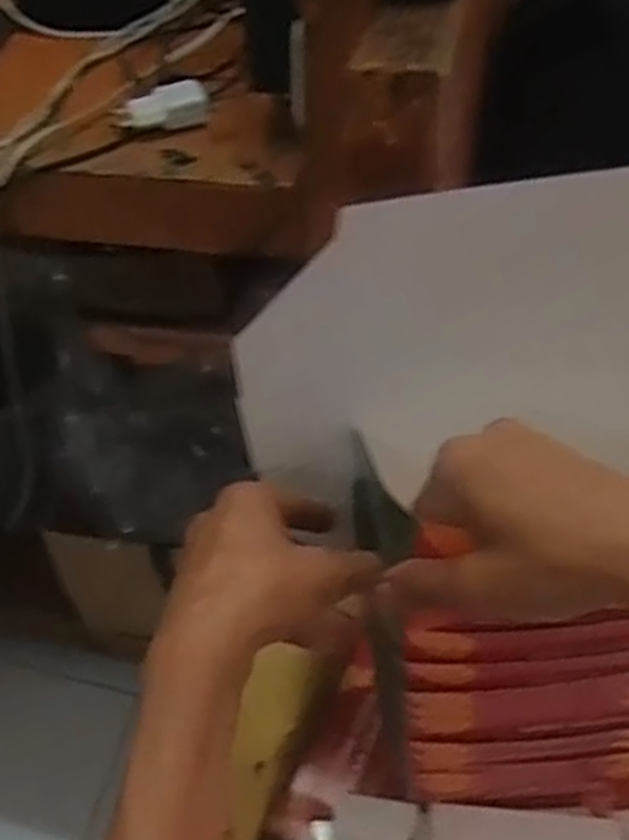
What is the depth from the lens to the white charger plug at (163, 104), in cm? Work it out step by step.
Edge pixels: (117, 120), (209, 99)
Physical size parallel to the image plane ≈ 6.7 cm
Size in pixels = sqrt((209 - 117)^2 + (120 - 99)^2) = 94 px
Focal length ≈ 890 px
Depth = focal length * physical size / size in pixels = 890 * 6.7 / 94 = 63.4 cm
